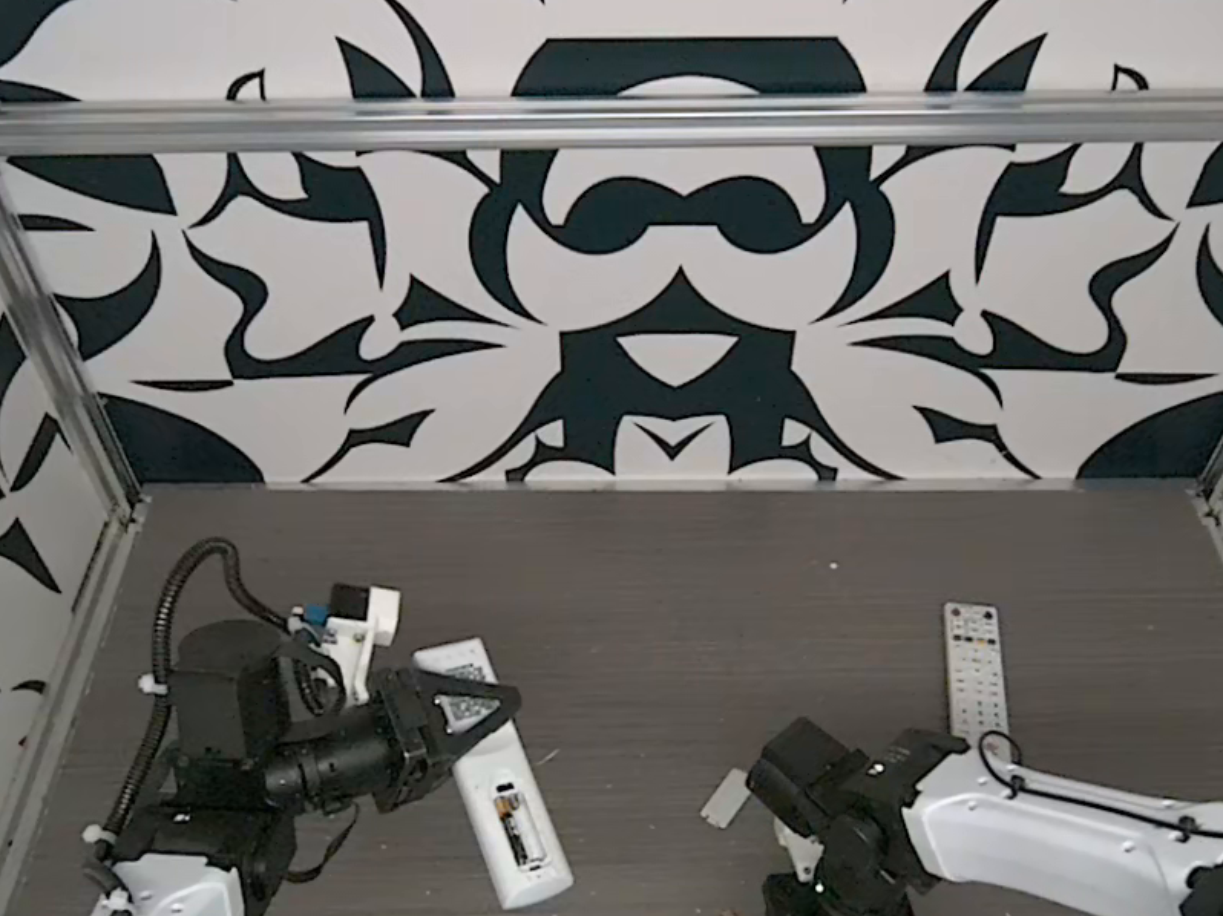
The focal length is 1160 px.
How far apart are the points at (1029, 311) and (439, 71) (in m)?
0.59
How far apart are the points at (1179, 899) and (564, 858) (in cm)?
37.1
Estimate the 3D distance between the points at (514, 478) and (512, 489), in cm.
1.2
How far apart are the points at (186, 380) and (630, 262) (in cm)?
47.3
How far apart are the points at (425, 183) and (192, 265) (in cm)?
24.1
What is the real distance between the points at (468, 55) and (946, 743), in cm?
65.6
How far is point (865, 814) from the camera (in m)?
0.67
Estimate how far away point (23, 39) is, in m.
0.91
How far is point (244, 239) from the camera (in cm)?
105.0
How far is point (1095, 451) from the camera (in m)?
1.25
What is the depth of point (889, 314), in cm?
111.3
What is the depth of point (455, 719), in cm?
76.4
